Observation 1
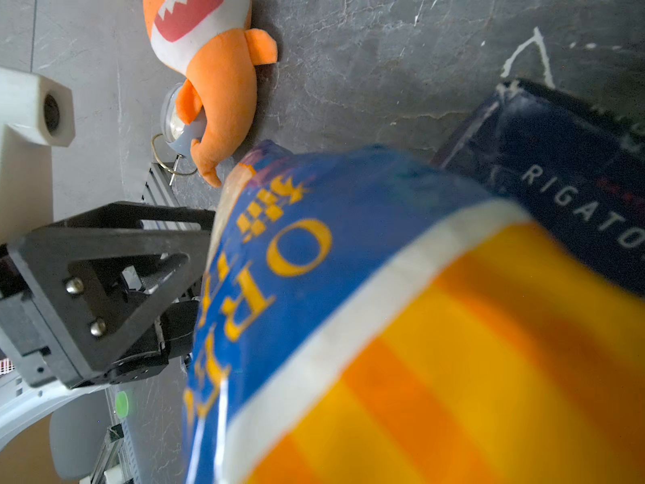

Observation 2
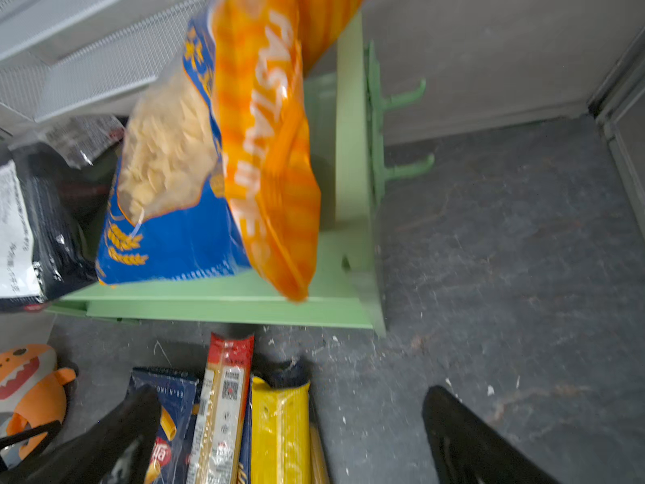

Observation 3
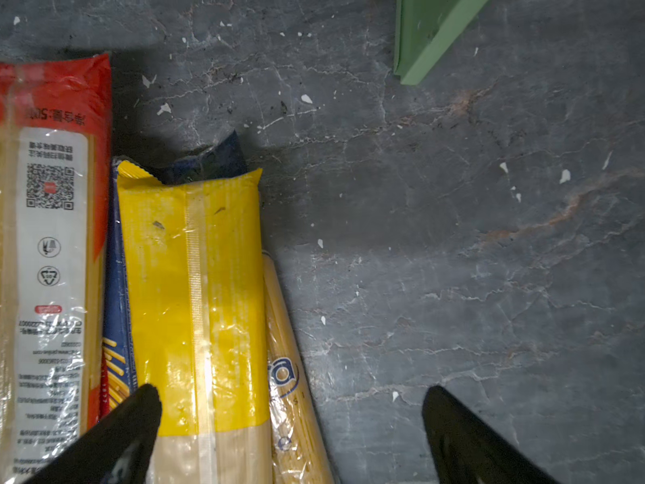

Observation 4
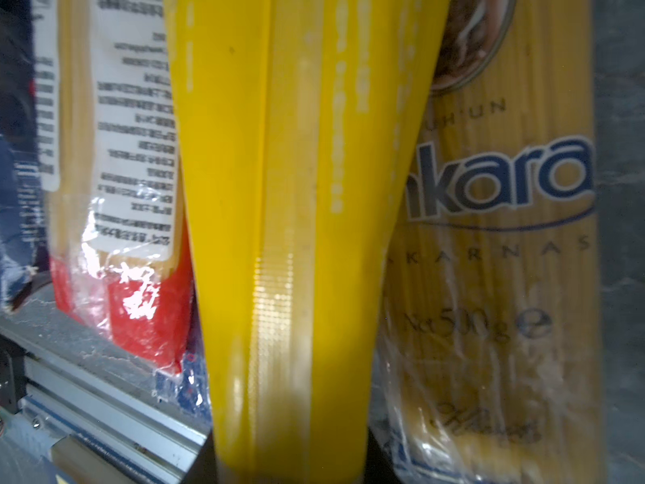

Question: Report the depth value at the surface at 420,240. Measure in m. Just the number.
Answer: 0.102

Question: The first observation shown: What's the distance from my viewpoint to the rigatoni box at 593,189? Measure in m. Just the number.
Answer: 0.106

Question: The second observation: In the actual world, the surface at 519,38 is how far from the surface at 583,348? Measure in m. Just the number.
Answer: 0.389

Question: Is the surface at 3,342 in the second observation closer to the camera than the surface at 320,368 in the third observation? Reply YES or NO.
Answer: NO.

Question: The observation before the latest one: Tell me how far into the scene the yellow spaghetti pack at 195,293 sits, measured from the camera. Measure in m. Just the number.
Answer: 0.154

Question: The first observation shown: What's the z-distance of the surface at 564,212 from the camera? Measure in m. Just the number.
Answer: 0.111

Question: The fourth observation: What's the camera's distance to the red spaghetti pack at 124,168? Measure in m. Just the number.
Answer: 0.096

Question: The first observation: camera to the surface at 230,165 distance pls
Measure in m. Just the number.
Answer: 0.341

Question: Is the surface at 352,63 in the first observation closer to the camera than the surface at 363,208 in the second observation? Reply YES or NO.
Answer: NO.

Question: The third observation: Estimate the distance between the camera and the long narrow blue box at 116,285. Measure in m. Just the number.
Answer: 0.162

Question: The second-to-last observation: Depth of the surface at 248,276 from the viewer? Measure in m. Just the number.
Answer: 0.163

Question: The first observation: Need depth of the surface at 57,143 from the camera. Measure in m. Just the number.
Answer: 0.133

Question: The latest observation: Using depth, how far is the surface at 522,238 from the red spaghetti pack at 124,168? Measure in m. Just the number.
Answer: 0.141

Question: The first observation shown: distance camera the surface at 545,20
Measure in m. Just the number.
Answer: 0.166

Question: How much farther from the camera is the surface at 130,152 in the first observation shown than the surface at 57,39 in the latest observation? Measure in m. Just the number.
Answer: 0.358

